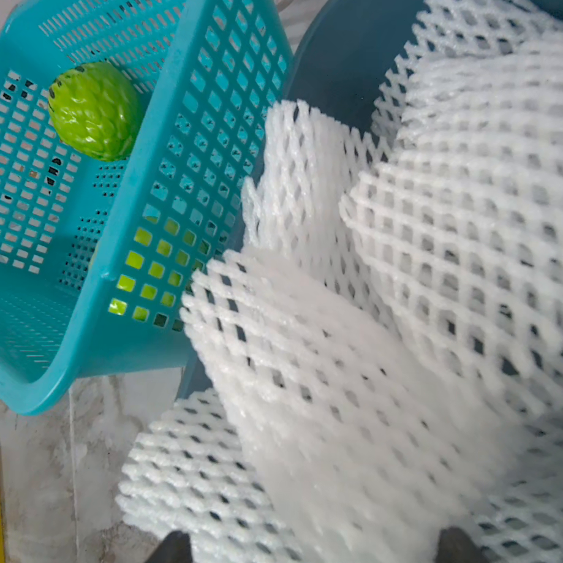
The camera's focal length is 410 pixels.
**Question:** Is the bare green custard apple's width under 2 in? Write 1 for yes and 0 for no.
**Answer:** 0

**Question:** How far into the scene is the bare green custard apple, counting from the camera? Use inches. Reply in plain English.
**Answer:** In camera coordinates, the bare green custard apple has a depth of 13.3 in.

